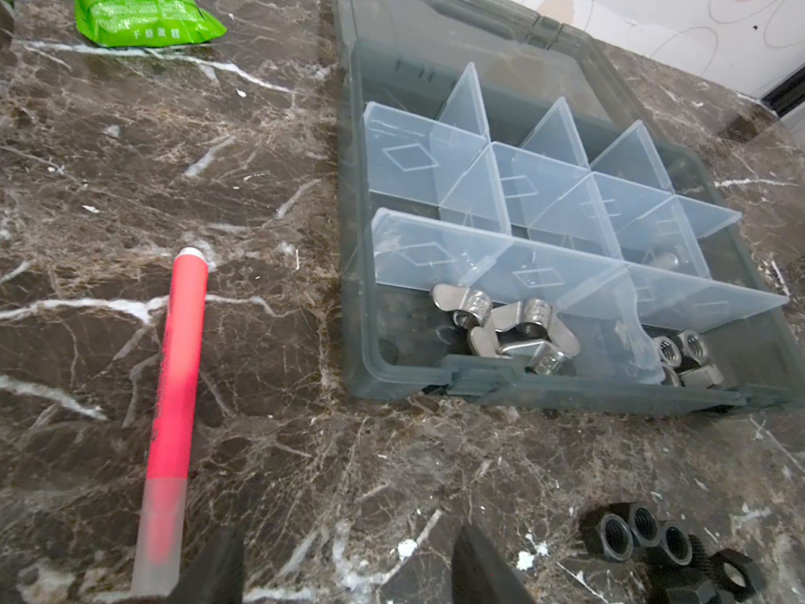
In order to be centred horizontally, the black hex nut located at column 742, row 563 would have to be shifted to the left.
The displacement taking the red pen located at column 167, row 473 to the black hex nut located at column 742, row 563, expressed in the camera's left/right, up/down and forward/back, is 28.1 centimeters to the right, 6.7 centimeters down and 6.1 centimeters forward.
